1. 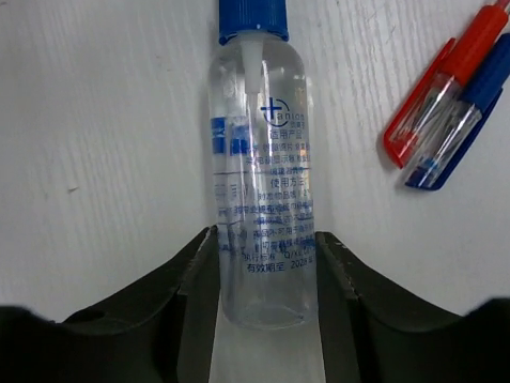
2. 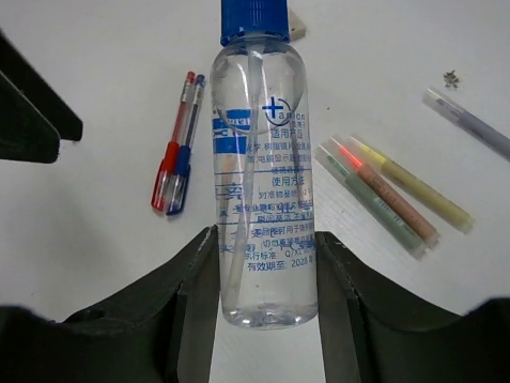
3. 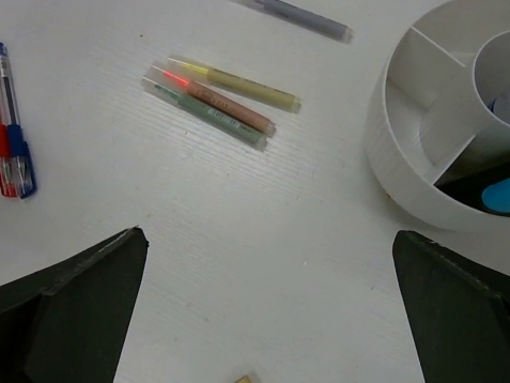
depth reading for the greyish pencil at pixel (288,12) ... 36.2 centimeters
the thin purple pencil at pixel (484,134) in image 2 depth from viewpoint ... 34.5 centimeters
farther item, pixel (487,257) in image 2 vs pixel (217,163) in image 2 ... pixel (487,257) in image 2
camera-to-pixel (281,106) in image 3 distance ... 34.9 centimeters
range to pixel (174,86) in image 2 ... 41.6 centimeters
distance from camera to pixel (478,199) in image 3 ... 24.4 centimeters
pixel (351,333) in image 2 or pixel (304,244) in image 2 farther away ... pixel (304,244) in image 2
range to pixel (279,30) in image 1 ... 13.1 centimeters
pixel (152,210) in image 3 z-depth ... 34.0 centimeters
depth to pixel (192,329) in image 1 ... 9.6 centimeters
